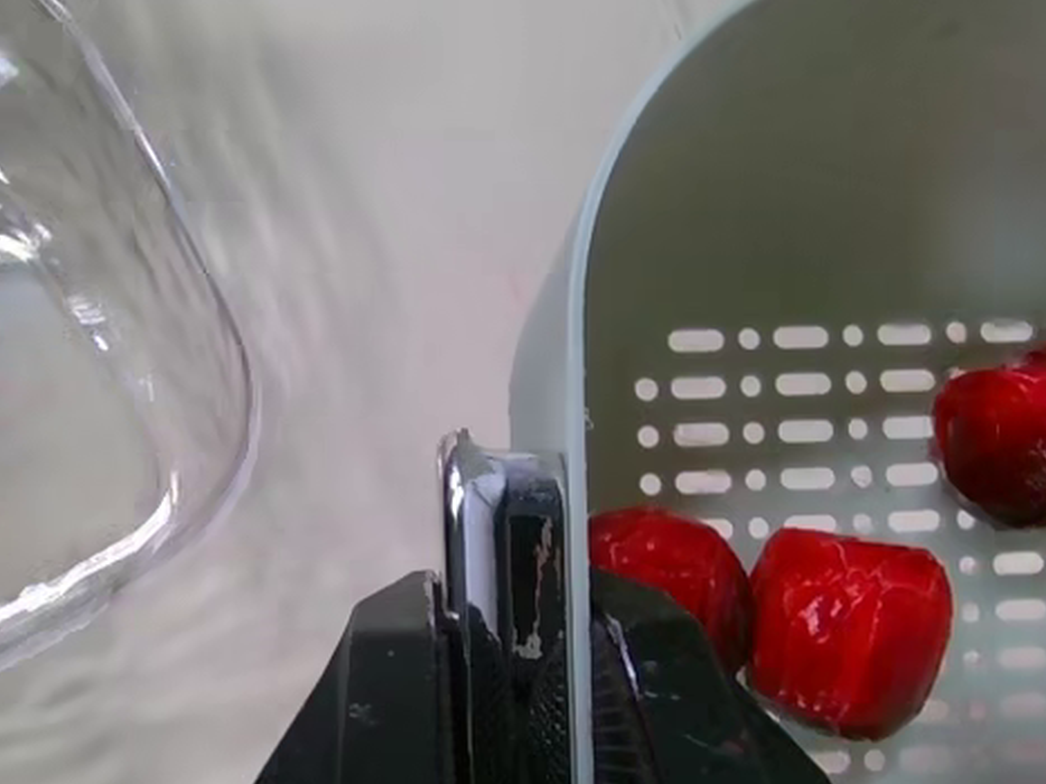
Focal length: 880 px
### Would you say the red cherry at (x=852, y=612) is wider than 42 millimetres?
no

